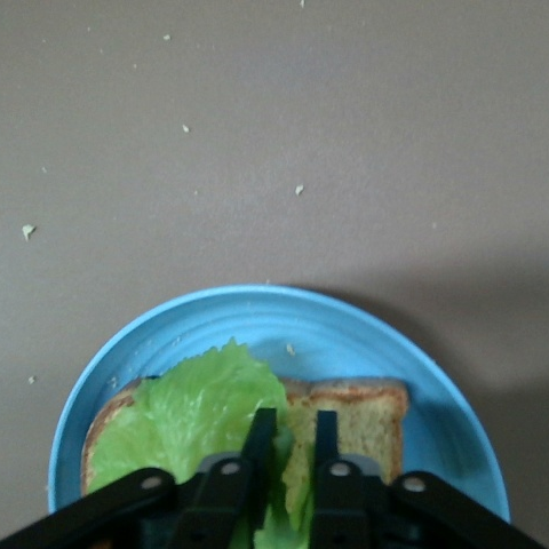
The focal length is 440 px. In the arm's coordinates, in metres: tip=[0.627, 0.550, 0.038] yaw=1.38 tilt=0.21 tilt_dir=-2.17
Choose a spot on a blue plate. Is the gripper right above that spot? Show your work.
Blue plate: pixel (312, 336)
Spot straight below the gripper: (297, 437)
Offset right in the image ≈ 0.001 m
Offset up in the image ≈ 0.034 m
Image right, in the arm's axes = (cos(yaw), sin(yaw)) = (cos(1.38), sin(1.38)) = (0.190, 0.982)
Image up, in the arm's axes = (-sin(yaw), cos(yaw)) = (-0.982, 0.190)
Move = offset right * image right + offset up * image up = 0.001 * (0.190, 0.982) + 0.034 * (-0.982, 0.190) = (-0.033, 0.007) m
Target = tip + move = (0.627, 0.550) + (-0.033, 0.007) = (0.594, 0.557) m
Distance to move = sqrt((-0.033)^2 + 0.007^2) = 0.034 m
Lined up (within 0.02 m)? 0.034 >= 0.02, so no
